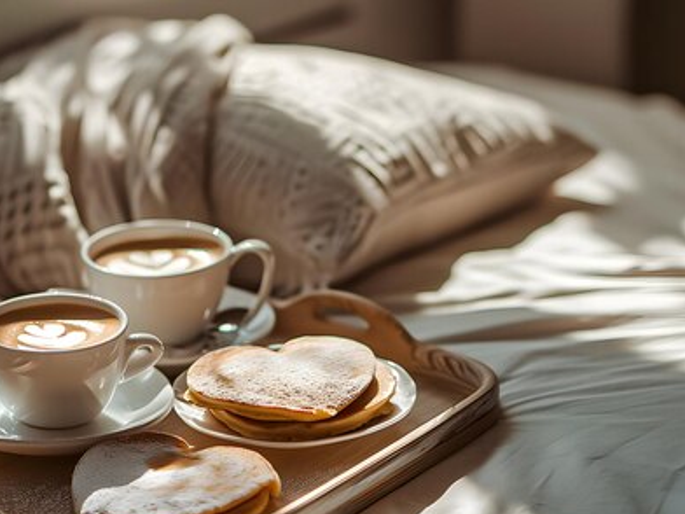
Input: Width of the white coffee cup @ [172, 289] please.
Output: Probably around 0.09 metres.
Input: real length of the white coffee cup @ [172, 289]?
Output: I'd put the white coffee cup @ [172, 289] at 0.13 metres.
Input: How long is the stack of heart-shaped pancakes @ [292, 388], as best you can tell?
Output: Roughly 0.13 metres.
